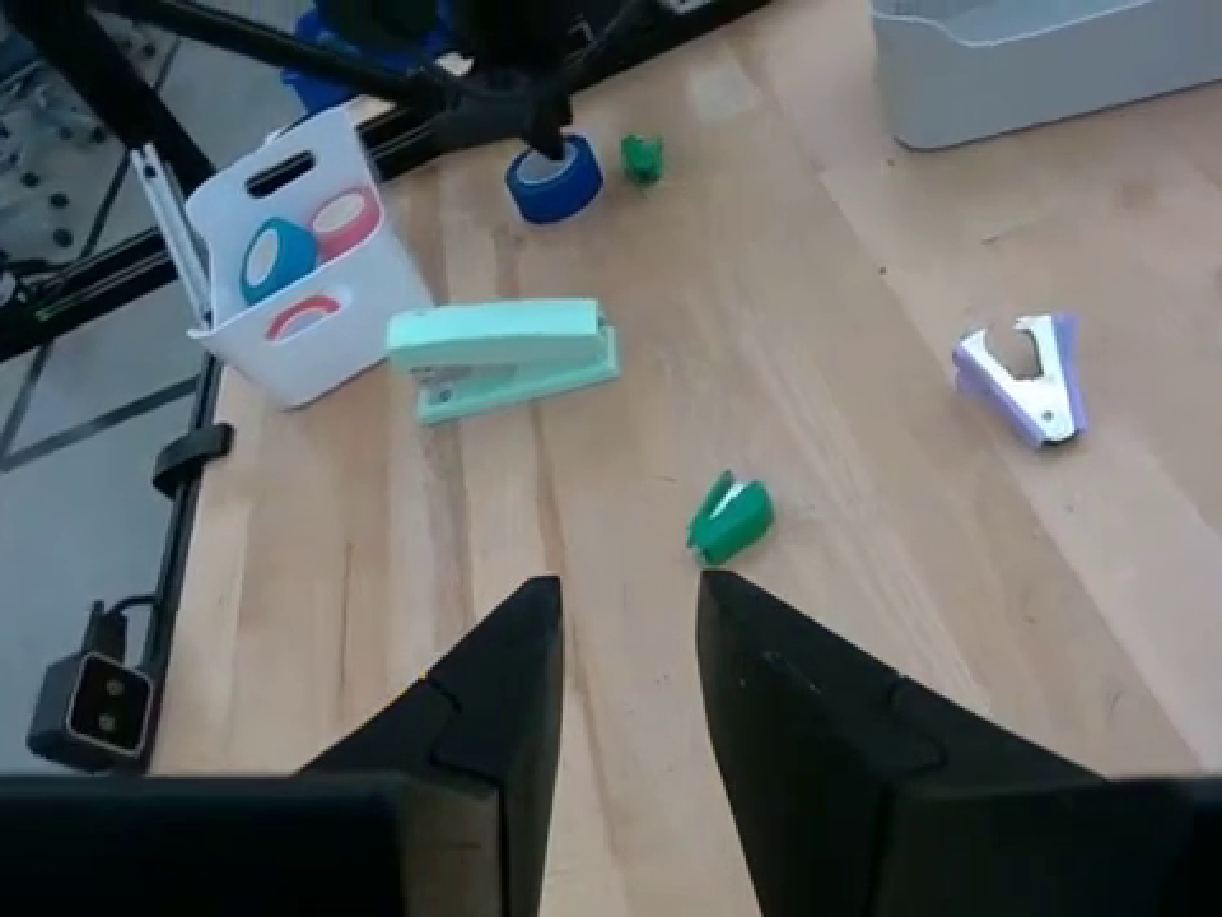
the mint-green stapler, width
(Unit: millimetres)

Around 56 millimetres

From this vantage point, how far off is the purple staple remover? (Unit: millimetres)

Around 323 millimetres

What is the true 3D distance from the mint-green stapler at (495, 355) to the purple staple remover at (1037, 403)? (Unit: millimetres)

Around 247 millimetres

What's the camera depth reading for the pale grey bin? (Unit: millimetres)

Around 398 millimetres

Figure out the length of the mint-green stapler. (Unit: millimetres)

Around 113 millimetres

